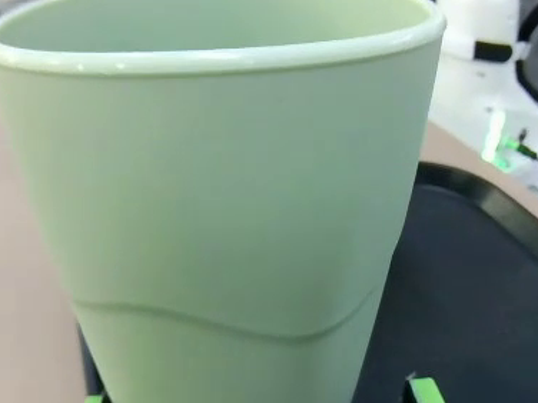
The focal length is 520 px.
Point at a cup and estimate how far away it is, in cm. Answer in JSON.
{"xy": [216, 126], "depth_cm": 6.1}
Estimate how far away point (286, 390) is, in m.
0.10
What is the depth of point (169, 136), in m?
0.06
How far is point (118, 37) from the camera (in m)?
0.12
